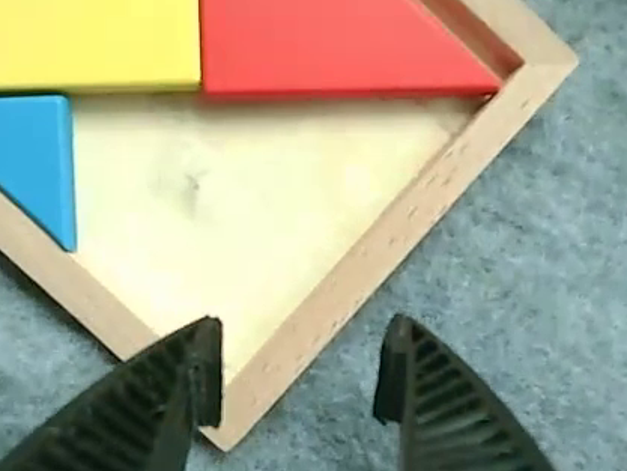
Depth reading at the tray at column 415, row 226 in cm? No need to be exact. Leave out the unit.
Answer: 16
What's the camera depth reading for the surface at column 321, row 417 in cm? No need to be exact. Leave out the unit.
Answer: 16
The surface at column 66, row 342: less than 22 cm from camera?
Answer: Yes.
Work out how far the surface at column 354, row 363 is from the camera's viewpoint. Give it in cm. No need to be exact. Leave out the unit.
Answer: 16
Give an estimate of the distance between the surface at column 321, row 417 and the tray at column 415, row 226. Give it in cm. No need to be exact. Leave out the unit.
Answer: 5
